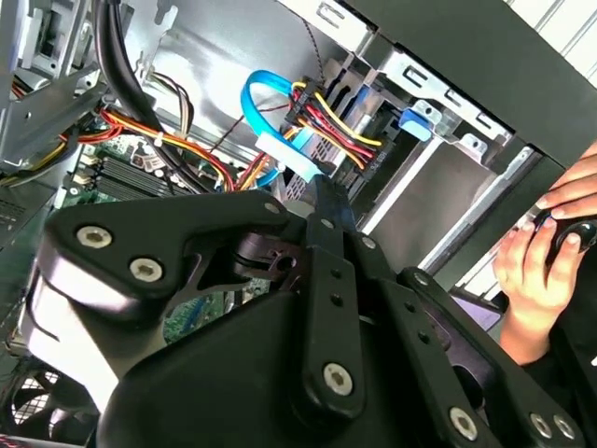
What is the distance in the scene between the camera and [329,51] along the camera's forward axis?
1.014ft

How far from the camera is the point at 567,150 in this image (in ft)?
0.62

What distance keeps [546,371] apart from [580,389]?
0.174ft

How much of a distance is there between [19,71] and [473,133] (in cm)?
31.9

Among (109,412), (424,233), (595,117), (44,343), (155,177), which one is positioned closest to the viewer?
(109,412)

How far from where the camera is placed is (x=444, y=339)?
10.7cm

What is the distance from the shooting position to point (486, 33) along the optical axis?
0.16 metres

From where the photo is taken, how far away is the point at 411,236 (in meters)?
0.28

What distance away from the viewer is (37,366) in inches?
13.17

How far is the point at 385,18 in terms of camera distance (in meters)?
0.15

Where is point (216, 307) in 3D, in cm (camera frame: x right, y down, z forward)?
(-7.9, 8.3, 35.9)

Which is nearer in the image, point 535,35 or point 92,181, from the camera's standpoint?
point 535,35

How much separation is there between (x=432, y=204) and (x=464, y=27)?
0.463ft

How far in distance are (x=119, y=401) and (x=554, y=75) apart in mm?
208

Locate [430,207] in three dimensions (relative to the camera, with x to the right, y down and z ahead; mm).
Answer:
(98, -11, 273)

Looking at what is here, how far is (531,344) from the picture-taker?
1.706 feet

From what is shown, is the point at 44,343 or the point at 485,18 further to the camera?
the point at 485,18

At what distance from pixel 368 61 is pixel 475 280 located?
40.9cm

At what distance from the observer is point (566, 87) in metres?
0.17

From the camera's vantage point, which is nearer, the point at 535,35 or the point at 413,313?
the point at 413,313

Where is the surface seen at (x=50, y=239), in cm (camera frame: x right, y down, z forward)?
(-4.5, 0.3, 6.6)

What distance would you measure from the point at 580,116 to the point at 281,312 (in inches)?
7.41

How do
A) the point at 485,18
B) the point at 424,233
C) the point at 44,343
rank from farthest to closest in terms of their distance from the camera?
1. the point at 424,233
2. the point at 485,18
3. the point at 44,343
